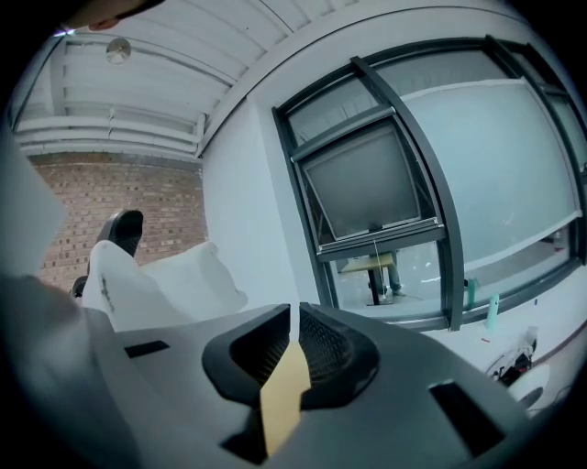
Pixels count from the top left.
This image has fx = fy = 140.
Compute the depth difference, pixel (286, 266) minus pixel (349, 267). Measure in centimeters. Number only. -79.2
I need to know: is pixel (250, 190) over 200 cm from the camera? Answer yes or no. No
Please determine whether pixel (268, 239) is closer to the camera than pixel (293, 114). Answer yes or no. Yes
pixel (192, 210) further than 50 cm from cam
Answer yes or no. Yes
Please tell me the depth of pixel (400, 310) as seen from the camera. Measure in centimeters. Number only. 86.4
